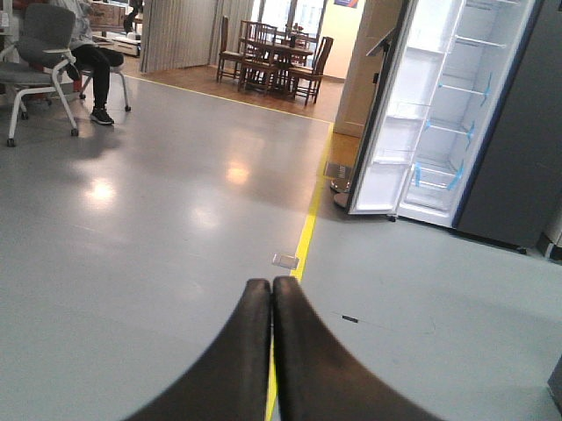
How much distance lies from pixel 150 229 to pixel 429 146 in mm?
2059

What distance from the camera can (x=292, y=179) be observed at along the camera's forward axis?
3218 mm

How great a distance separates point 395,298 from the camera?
192.2 cm

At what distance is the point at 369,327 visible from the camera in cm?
169.0

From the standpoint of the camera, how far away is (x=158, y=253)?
6.272 feet

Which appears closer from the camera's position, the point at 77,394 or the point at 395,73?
the point at 77,394

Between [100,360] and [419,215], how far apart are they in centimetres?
216.1

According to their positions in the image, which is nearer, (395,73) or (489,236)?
(395,73)

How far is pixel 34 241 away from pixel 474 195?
7.818 feet

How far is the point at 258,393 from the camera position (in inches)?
2.62

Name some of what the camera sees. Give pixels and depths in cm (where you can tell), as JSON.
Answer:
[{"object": "seated person", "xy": [89, 45]}, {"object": "grey office chair", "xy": [35, 53], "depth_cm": 291.7}]

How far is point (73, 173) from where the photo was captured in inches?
102.38

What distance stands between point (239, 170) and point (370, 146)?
1.081 m

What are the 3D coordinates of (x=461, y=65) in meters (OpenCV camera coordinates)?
(1.295, -0.855, 2.954)

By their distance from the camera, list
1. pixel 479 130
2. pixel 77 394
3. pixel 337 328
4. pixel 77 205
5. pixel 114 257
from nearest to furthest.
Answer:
pixel 77 394
pixel 337 328
pixel 114 257
pixel 77 205
pixel 479 130

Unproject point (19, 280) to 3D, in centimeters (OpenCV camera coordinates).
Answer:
(-89.9, 32.0, 158.0)

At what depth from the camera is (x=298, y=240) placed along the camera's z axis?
2.284 meters

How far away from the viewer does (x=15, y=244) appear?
1795 mm
